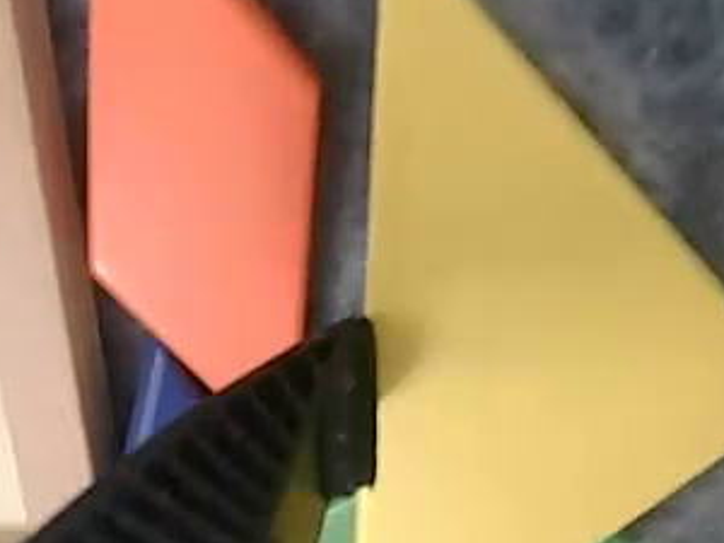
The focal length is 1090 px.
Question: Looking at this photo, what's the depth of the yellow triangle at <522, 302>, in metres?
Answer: 0.118

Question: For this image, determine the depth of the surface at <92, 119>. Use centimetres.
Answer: 12.3

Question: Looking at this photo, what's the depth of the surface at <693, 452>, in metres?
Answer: 0.122

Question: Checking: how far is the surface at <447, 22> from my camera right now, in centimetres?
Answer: 11.0

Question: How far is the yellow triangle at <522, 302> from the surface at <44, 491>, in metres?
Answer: 0.066

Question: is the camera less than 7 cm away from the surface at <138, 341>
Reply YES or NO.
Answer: NO

